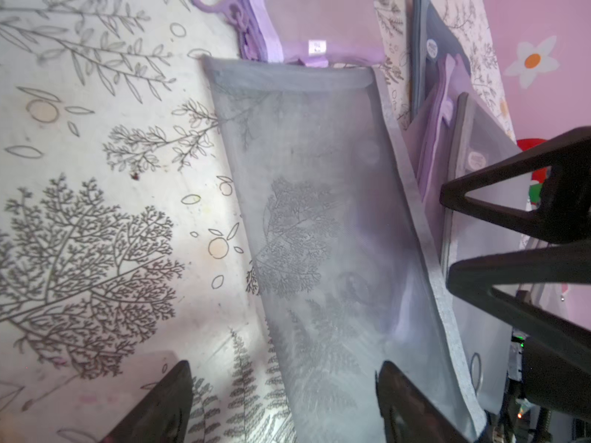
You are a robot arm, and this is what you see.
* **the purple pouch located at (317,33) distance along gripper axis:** 11cm.
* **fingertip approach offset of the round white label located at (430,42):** 21cm.
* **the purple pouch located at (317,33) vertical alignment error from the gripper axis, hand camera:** Up by 12cm.
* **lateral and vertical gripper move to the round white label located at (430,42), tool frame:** Right by 13cm, then up by 13cm.
